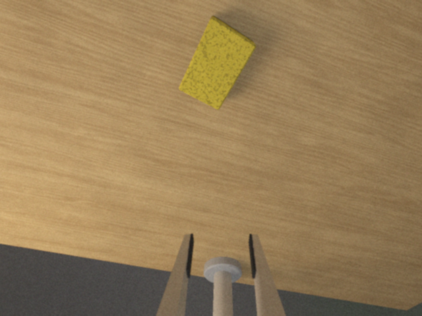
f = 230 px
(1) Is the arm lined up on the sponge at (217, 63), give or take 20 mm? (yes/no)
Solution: No.
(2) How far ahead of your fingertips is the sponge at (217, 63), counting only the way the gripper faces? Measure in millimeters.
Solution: 185 mm.
